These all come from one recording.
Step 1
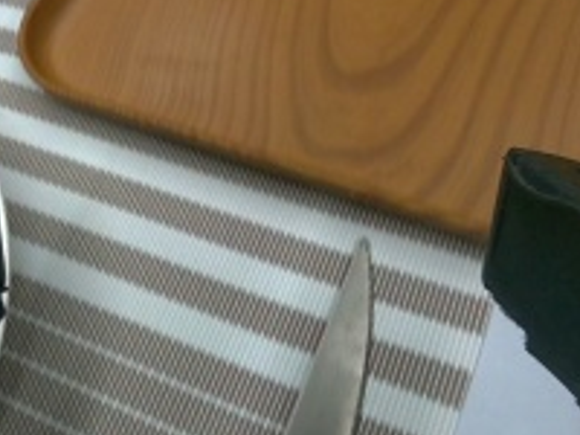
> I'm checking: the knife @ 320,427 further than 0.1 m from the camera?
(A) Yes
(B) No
A
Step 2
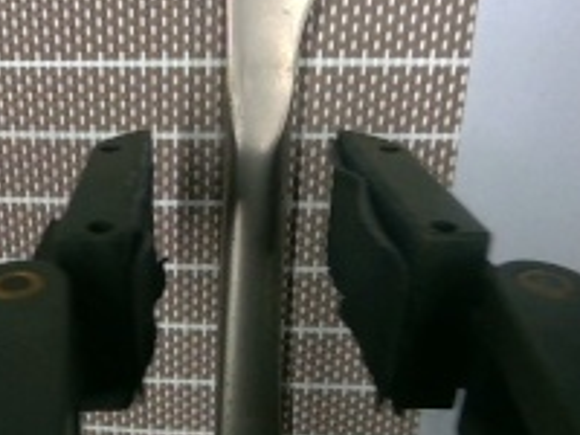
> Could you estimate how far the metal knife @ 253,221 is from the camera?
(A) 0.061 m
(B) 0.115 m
B
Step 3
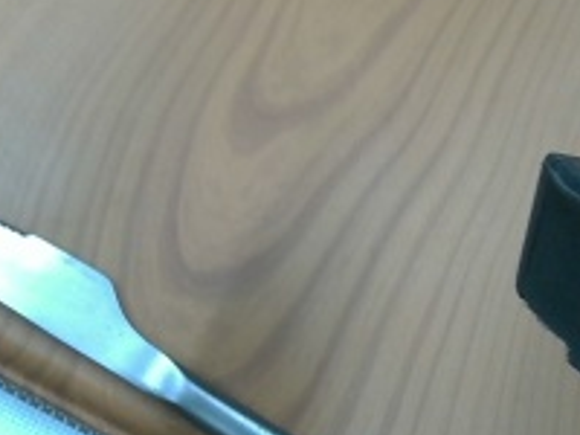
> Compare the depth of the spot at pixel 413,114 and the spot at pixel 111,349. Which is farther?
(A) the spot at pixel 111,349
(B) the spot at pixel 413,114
B
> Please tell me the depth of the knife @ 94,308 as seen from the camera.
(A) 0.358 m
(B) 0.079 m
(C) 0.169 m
C
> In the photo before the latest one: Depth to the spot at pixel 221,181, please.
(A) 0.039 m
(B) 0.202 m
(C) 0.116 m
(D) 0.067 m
C
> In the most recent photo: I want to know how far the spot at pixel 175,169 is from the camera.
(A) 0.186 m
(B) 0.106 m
A
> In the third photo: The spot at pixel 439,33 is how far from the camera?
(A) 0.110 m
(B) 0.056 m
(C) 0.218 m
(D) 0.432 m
C
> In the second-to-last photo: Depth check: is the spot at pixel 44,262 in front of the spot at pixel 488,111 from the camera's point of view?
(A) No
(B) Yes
B
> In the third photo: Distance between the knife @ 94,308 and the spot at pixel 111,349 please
0.012 m
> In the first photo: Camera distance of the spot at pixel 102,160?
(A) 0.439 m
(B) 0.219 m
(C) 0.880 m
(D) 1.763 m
B
